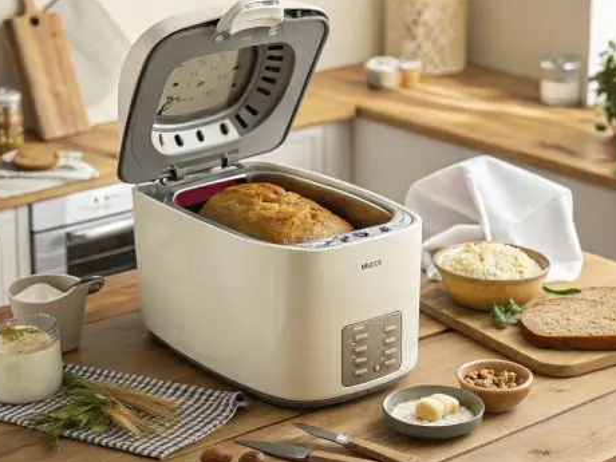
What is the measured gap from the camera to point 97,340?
2061 mm

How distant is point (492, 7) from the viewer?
421cm

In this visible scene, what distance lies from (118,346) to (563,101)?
2189 mm

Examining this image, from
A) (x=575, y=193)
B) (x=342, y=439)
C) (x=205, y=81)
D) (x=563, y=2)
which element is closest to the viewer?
(x=342, y=439)

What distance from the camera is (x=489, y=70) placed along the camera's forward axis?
4.29m

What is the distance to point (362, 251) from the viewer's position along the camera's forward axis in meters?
1.77

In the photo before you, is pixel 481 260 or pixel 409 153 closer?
pixel 481 260

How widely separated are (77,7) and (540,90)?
1462 mm

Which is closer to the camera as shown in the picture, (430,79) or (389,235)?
(389,235)

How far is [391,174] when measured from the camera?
3.81 meters

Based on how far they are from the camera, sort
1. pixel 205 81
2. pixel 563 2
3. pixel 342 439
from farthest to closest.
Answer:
pixel 563 2
pixel 205 81
pixel 342 439

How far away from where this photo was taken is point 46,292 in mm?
2034

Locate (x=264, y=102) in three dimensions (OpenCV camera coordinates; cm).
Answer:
(-8, -23, 218)

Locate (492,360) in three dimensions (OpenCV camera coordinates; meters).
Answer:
(0.28, 0.20, 1.90)

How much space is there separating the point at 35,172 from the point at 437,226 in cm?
125

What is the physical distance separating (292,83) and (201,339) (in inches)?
19.7

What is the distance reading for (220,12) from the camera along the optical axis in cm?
190

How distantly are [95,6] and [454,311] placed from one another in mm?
1965

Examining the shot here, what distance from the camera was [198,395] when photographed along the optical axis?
6.10 ft

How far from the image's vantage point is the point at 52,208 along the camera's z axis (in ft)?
10.4

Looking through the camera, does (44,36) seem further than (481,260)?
Yes

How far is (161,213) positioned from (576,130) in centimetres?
191

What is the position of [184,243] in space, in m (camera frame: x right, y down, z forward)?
(-0.19, 0.02, 1.89)
